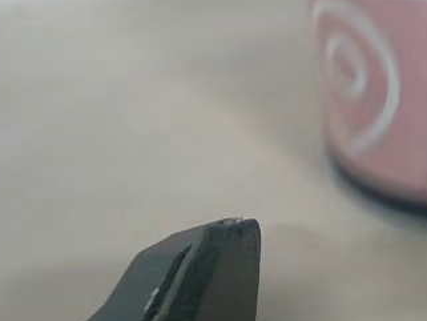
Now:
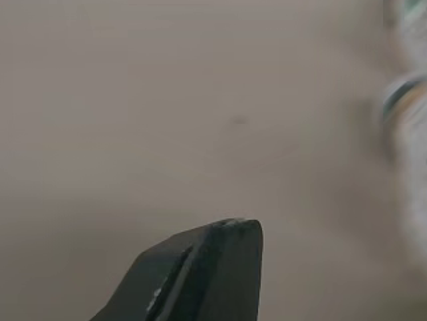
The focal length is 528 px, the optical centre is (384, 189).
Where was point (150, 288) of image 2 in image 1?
on the gripper
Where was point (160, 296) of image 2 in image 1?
on the gripper
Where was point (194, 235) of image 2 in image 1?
on the gripper
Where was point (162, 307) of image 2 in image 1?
on the gripper
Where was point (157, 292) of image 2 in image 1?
on the gripper
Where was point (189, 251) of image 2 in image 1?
on the gripper
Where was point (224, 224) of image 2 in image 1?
on the gripper
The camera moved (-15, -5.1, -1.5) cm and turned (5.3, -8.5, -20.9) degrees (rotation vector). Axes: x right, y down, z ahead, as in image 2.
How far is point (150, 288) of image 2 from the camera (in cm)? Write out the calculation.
Match in image 1: it moves with the camera, so can't triangulate
Estimated depth ≈ 6.7 cm
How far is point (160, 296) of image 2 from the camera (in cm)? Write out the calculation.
Match in image 1: it moves with the camera, so can't triangulate
Estimated depth ≈ 6.6 cm
